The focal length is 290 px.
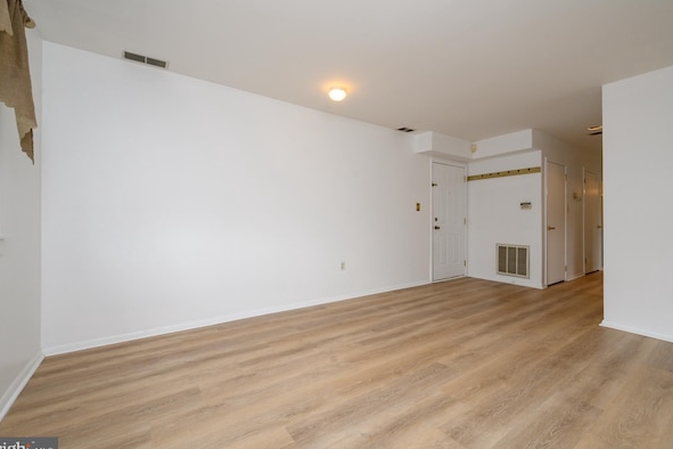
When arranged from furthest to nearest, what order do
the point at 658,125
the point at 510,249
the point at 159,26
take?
the point at 510,249, the point at 658,125, the point at 159,26

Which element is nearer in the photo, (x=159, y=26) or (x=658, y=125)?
(x=159, y=26)

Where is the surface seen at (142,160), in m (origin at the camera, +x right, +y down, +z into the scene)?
(-1.82, -0.61, 2.78)

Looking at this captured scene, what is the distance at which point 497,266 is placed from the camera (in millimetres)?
5269

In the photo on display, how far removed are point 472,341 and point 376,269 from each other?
1.98 m

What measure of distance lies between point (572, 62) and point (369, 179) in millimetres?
2579

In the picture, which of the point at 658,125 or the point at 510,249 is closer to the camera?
the point at 658,125

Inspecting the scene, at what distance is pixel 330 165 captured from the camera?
3991 millimetres

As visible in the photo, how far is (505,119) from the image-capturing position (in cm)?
406

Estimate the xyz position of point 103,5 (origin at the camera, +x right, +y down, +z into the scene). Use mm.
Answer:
(-1596, -1504, 2018)

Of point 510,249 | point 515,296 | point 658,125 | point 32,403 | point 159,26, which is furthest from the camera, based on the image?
point 510,249

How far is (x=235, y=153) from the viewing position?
324 centimetres

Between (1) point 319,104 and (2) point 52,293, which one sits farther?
(1) point 319,104

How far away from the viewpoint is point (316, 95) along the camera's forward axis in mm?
3373

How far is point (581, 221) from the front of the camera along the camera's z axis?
5.55 m

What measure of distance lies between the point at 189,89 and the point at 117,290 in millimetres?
2043

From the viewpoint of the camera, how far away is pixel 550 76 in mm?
2842

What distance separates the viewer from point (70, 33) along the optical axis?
2.33 metres

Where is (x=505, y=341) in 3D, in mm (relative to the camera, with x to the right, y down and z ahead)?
(1546, 1066, 2638)

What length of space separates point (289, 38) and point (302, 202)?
1864mm

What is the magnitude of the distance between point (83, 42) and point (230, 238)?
2.06m

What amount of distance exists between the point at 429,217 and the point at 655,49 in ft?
10.7

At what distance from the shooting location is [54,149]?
8.03 feet
